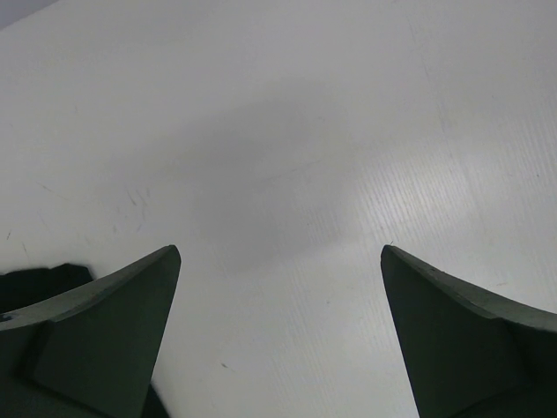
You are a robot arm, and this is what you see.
Looking through the camera, the surface at (275, 236) is about thirty-six centimetres away.
The 3D distance between the surface at (275, 236) and the surface at (485, 69) comes to twenty-six centimetres.
The camera's distance to the surface at (115, 145) is greater than its distance to the surface at (419, 366) by twenty-seven centimetres.
The surface at (485, 69) lies at roughly thirty-two centimetres from the camera.
From the lens, the surface at (474, 73) is about thirty-two centimetres away.
From the look of it, the surface at (305, 169) is thirty-five centimetres from the camera.
The image puts the surface at (455, 59) at a depth of thirty-two centimetres.
